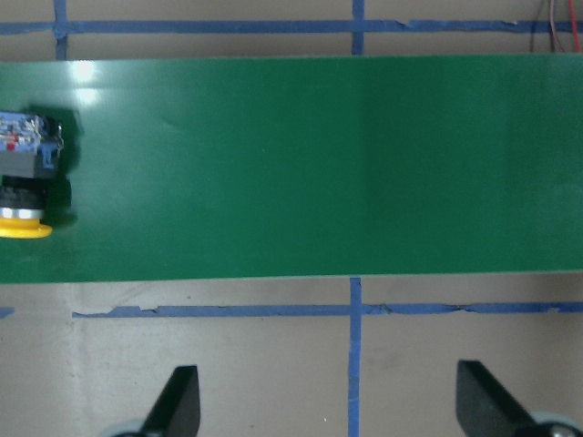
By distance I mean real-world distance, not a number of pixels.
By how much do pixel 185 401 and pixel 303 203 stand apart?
7.31 inches

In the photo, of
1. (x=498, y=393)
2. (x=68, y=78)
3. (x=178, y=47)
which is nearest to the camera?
(x=498, y=393)

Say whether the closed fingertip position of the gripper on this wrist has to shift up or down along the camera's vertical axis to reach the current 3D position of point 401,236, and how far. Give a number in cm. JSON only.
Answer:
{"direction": "up", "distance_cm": 4.5}

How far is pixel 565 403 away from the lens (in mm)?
399

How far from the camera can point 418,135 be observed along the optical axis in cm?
29.3

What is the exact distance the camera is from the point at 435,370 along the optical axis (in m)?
0.393

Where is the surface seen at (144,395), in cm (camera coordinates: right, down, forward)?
(-13.7, 16.4, 39.0)

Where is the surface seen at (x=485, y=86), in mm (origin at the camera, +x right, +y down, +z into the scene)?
(131, -90, 289)

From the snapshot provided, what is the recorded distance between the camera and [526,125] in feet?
0.960

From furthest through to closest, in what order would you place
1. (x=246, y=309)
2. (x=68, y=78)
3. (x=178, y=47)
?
(x=246, y=309) > (x=178, y=47) > (x=68, y=78)

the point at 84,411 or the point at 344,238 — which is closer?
the point at 344,238

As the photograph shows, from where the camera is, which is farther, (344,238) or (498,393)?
(344,238)

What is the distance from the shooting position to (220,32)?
35.0 cm

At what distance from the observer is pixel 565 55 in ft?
0.941

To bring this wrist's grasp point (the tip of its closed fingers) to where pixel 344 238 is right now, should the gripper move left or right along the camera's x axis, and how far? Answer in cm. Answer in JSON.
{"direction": "right", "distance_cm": 2.5}

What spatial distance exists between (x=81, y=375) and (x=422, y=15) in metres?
0.434

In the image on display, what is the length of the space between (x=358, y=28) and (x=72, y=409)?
1.392ft

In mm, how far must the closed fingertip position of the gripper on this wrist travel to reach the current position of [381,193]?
164

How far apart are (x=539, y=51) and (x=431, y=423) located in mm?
346

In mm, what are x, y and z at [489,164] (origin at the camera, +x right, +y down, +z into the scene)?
(137, -38, 296)

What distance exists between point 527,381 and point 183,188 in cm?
35.8

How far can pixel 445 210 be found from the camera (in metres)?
0.299

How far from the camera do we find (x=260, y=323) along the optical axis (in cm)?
38.4

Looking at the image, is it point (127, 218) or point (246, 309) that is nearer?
point (127, 218)

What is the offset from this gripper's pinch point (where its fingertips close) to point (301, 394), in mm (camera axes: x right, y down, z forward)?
(-4, 106, 233)

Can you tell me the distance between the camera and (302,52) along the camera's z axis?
35.3cm

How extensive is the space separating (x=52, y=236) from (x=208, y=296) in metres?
0.137
